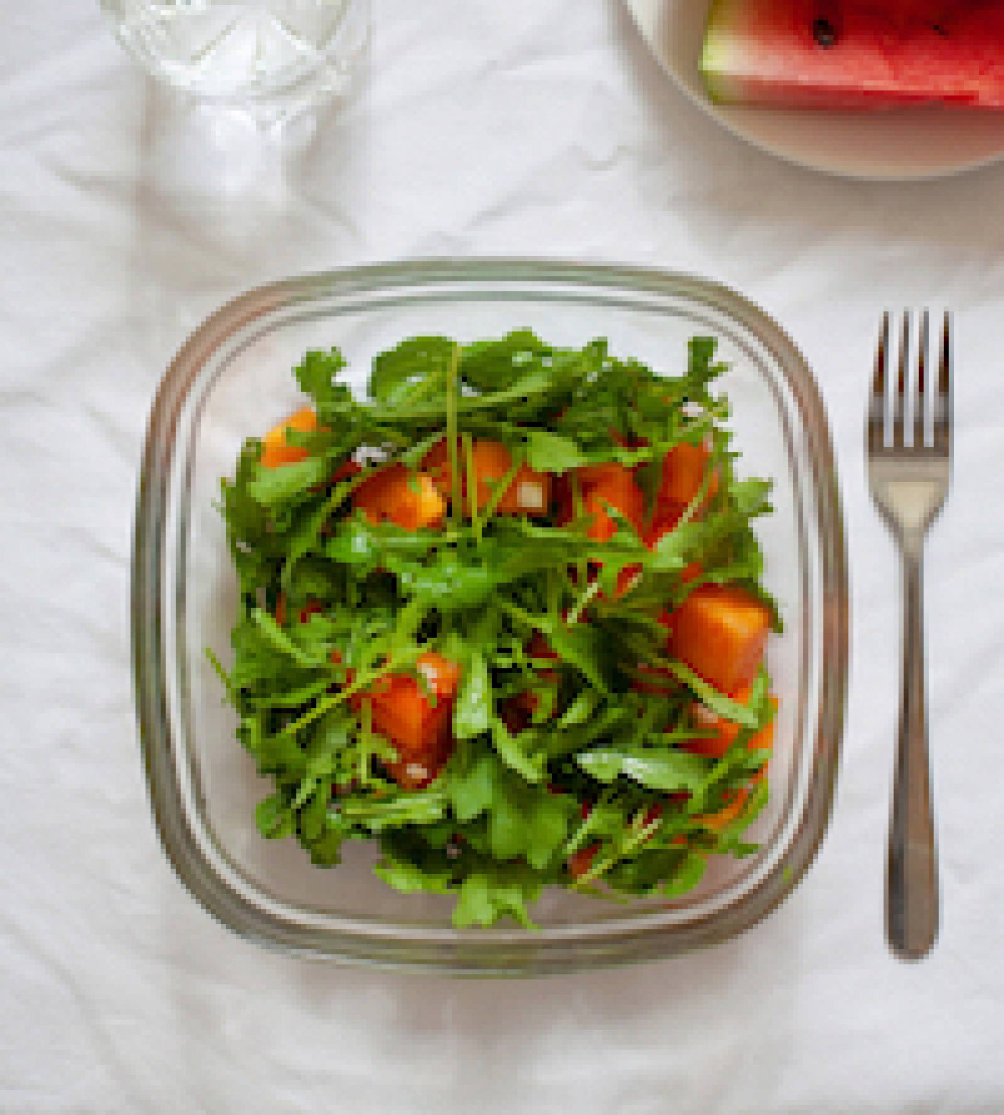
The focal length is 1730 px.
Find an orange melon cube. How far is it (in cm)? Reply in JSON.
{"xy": [721, 636], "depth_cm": 48.3}
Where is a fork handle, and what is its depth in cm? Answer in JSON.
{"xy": [913, 788], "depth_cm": 52.3}
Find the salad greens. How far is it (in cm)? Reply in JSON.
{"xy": [499, 624], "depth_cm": 47.4}
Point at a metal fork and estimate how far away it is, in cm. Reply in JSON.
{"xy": [907, 524], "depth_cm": 52.7}
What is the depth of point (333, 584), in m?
0.486
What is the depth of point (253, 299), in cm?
50.6
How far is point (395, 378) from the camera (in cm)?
49.0
